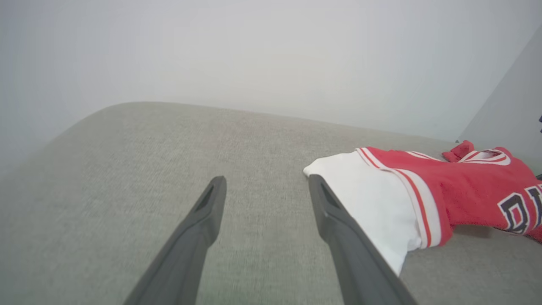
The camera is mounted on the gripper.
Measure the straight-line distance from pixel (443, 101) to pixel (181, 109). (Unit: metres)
Roughly 0.684 metres
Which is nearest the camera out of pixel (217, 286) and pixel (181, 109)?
Pixel (217, 286)
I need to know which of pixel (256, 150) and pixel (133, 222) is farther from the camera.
Pixel (256, 150)
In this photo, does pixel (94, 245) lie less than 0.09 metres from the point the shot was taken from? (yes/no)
No
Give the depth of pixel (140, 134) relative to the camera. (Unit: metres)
Roughly 0.294 metres
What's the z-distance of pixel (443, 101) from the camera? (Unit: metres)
Roughly 0.569 metres
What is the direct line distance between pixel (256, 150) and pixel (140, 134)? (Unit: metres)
Roughly 0.170 metres
